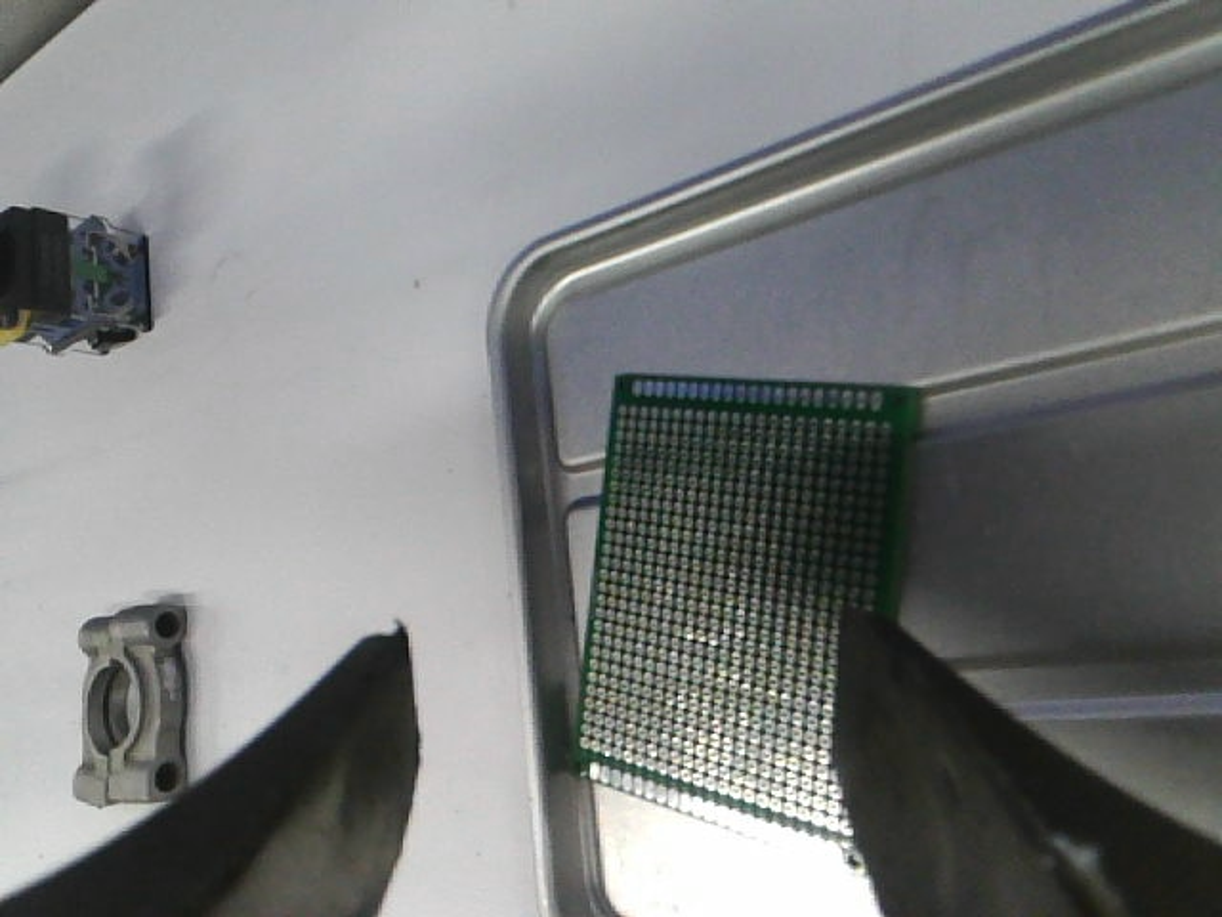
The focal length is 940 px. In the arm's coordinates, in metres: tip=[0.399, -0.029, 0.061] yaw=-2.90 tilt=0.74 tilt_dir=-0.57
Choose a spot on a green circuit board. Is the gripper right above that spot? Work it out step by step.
Green circuit board: at (753, 520)
Going straight down, the gripper lands at: (801, 659)
Offset right in the image ≈ -0.007 m
Offset up in the image ≈ 0.024 m
Image right, in the arm's axes = (cos(yaw), sin(yaw)) = (cos(-2.90), sin(-2.90)) = (-0.971, -0.239)
Image up, in the arm's axes = (-sin(yaw), cos(yaw)) = (0.239, -0.971)
Move = offset right × image right + offset up × image up = -0.007 × (-0.971, -0.239) + 0.024 × (0.239, -0.971) = (0.013, -0.022) m
Target = tip + move = (0.399, -0.029) + (0.013, -0.022) = (0.412, -0.051) m
Distance to move = √(0.013² + (-0.022)²) = 0.026 m
Lined up (within 0.02 m)? 0.026 ≥ 0.02, so no
